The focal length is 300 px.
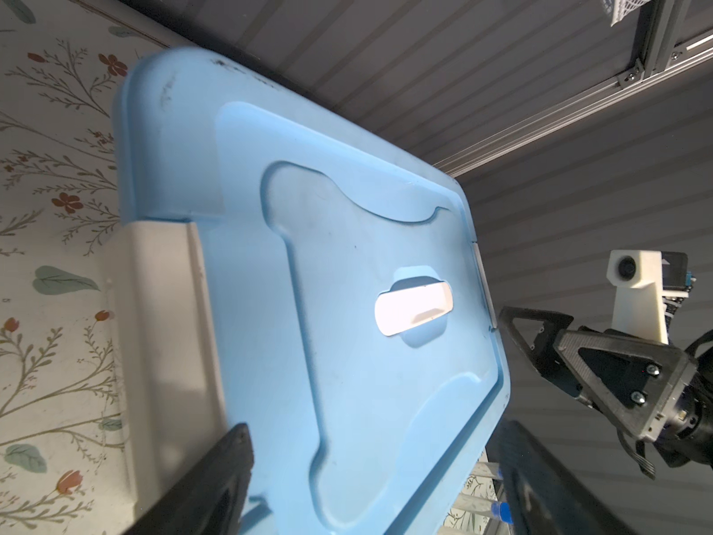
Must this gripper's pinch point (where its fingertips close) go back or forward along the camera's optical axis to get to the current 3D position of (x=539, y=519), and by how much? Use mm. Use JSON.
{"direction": "back", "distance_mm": 20}

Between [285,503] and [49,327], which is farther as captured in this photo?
[49,327]

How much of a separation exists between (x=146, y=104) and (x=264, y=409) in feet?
0.369

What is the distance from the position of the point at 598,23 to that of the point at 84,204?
2.116ft

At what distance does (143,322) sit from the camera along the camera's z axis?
0.090 metres

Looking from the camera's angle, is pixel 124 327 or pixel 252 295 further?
pixel 252 295

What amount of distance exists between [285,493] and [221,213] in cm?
10.6

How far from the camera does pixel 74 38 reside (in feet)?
0.834

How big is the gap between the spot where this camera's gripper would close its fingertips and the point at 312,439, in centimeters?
5.1

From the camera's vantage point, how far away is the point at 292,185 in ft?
0.510

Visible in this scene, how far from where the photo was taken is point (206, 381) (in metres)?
0.096

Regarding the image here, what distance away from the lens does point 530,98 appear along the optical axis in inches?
22.04

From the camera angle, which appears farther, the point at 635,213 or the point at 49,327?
the point at 635,213

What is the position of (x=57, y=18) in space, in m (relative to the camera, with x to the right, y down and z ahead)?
(-0.232, -0.182, 0.249)

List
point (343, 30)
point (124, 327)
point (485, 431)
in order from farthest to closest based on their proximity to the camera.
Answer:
1. point (343, 30)
2. point (485, 431)
3. point (124, 327)

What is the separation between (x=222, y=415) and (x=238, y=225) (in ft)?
0.221

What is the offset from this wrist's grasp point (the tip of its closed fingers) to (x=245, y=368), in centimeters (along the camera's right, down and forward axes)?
(-4.8, -1.5, 2.5)

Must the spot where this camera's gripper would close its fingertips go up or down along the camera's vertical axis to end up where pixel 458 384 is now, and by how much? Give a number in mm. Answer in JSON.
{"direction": "down", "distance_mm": 39}

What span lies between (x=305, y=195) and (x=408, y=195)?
11.5 cm

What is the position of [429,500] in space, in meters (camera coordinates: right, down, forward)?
(0.044, 0.129, 0.176)

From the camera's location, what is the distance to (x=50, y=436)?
0.197 metres

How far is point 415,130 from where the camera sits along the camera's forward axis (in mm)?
603

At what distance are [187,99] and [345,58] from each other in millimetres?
360

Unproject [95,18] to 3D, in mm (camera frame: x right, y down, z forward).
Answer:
(-220, -197, 269)

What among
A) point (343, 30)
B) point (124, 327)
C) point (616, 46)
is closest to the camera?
point (124, 327)

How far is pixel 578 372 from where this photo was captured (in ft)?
0.683

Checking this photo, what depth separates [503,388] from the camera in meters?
0.298
